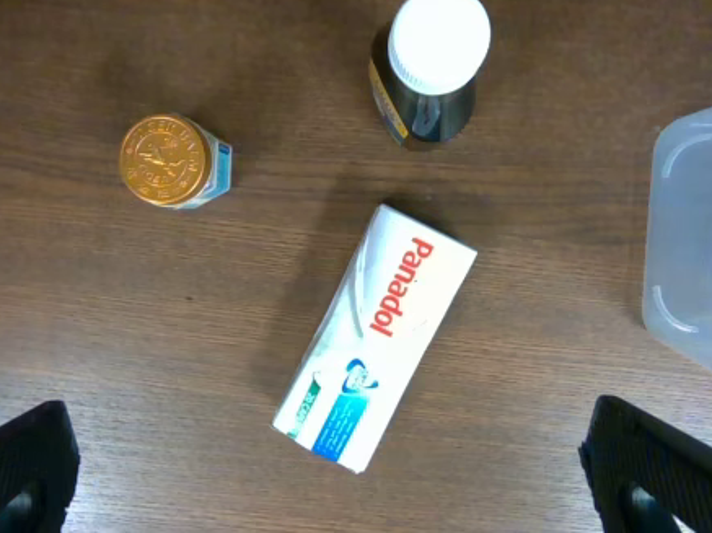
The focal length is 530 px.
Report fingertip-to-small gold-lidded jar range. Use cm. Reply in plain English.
Around 16.3 centimeters, I'd say.

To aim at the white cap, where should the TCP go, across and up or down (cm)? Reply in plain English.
Move 3.3 centimeters to the right and 6.0 centimeters up to align with the white cap.

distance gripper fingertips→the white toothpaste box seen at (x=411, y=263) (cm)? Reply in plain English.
approx 15.7 centimeters

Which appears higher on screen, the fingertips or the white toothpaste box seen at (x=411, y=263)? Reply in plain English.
The white toothpaste box seen at (x=411, y=263) is higher in the photo.

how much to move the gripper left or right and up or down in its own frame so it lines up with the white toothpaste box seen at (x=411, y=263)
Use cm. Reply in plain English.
The sideways and vertical offset from the gripper's axis to the white toothpaste box seen at (x=411, y=263) is 3.5 centimeters to the right and 4.5 centimeters down.

